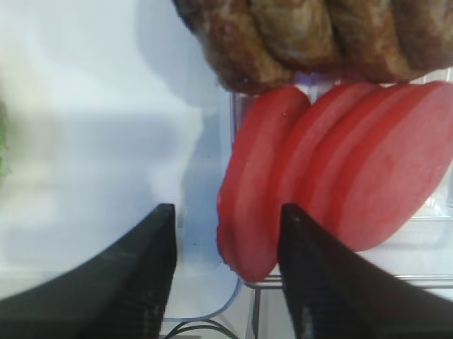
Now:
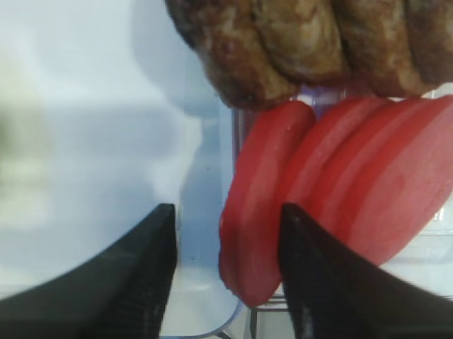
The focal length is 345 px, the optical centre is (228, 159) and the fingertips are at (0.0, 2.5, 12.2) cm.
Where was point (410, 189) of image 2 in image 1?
[399, 172]
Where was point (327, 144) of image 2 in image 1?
[319, 126]
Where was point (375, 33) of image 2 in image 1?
[363, 19]
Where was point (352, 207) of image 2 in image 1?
[342, 188]
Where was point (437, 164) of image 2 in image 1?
[425, 148]
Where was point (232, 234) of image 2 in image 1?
[229, 210]
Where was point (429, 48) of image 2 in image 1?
[415, 33]
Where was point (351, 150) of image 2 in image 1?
[342, 132]
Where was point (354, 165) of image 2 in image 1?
[345, 147]
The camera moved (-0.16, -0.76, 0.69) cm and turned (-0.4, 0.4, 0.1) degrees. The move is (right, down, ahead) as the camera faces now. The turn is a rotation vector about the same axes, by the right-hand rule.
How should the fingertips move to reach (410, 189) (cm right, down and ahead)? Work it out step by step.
Match in image 1: (399, 172)
Lens distortion: small
Corrected for the turn = (399, 172) rotated by (0.4, -0.4, -0.1) degrees = (396, 169)
Shift in y = 169 − 189 = -20 px
Pixels from centre = 169 − 159 = 10 px
Depth = (focal length × move down − pixels from centre × move ahead) ÷ shift = (345 × (-0.76) − 10 × 0.69) ÷ (-20) = (-262.2 − 6.9) ÷ (-20) = -269.1 ÷ (-20) = 13.5 cm
Right of the camera = (x − centre x) × depth ÷ focal length = (410 − 228) × 13.5 ÷ 345 = 7.1 cm
Down from the camera = (y − centre y) × depth ÷ focal length = (189 − 159) × 13.5 ÷ 345 = 1.2 cm
Offset = (right, down, depth) − fingertips = (7.1, 1.2, 13.5) − (0.0, 2.5, 12.2) = (7.1, -1.3, 1.3) cm
Between the fingers? no
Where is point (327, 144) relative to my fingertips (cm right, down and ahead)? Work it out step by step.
Match in image 1: (319, 126)
Lens distortion: small
Corrected for the turn = (319, 126) rotated by (0.4, -0.4, -0.1) degrees = (316, 123)
Shift in y = 123 − 144 = -21 px
Pixels from centre = 123 − 159 = -36 px
Depth = (focal length × move down − pixels from centre × move ahead) ÷ shift = (345 × (-0.76) − (-36) × 0.69) ÷ (-21) = (-262.2 − (-24.84)) ÷ (-21) = -237.36 ÷ (-21) = 11.3 cm
Right of the camera = (x − centre x) × depth ÷ focal length = (327 − 228) × 11.3 ÷ 345 = 3.2 cm
Down from the camera = (y − centre y) × depth ÷ focal length = (144 − 159) × 11.3 ÷ 345 = -0.5 cm
Offset = (right, down, depth) − fingertips = (3.2, -0.5, 11.3) − (0.0, 2.5, 12.2) = (3.2, -3.0, -0.9) cm
Between the fingers? no
